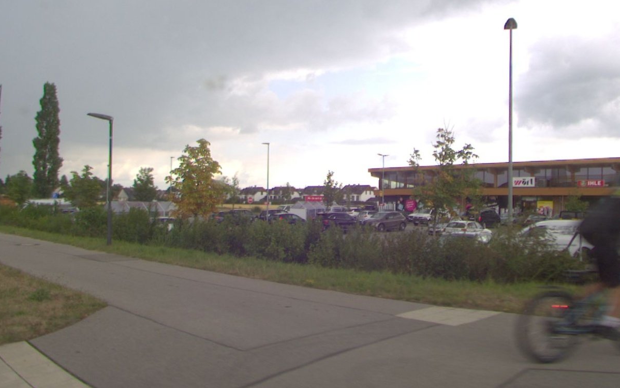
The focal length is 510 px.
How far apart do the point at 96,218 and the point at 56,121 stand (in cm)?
5362

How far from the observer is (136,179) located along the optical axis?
265 ft

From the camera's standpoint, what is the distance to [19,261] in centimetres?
1192

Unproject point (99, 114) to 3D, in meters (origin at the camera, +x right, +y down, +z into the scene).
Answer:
(-6.45, -2.35, 15.99)

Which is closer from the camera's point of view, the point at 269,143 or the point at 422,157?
the point at 422,157

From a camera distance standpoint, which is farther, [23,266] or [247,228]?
[247,228]

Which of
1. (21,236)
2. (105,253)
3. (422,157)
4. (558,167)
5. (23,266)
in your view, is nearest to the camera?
(23,266)

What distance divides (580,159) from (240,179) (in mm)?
44520

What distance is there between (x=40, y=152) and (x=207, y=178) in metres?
58.1

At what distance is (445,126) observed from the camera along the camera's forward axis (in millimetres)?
14353

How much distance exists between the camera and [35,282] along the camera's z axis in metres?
8.59

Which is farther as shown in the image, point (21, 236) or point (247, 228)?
point (21, 236)

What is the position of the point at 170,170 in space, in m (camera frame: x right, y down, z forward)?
(-6.35, -1.03, 23.63)

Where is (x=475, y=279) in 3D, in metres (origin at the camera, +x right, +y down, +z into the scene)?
(3.78, 1.87, 11.38)

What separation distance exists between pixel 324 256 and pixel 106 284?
270 inches

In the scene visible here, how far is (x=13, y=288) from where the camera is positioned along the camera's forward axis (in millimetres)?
8002

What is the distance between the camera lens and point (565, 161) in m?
67.0

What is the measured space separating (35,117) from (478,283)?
247 ft

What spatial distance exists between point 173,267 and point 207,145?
42.8 feet

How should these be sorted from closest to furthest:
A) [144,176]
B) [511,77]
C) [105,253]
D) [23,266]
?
1. [23,266]
2. [105,253]
3. [511,77]
4. [144,176]

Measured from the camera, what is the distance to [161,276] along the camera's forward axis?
991cm

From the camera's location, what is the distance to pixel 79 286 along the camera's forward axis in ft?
27.4

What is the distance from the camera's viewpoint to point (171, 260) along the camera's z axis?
12.5 meters
